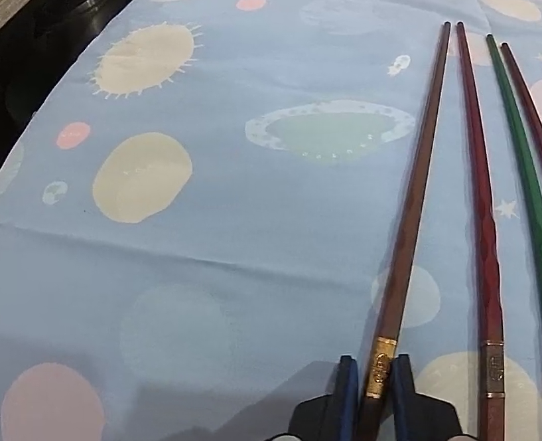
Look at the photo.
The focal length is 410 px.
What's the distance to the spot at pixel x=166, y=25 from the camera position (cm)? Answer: About 24.0 centimeters.
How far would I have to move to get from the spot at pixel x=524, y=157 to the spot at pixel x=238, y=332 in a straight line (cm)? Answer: About 14.3 centimeters.
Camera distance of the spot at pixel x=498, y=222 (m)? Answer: Estimated at 0.143 meters.
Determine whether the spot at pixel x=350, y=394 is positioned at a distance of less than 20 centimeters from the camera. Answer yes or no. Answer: yes
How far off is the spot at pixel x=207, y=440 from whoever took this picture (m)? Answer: 0.115 meters from the camera.
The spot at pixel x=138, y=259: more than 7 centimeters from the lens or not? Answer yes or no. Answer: yes
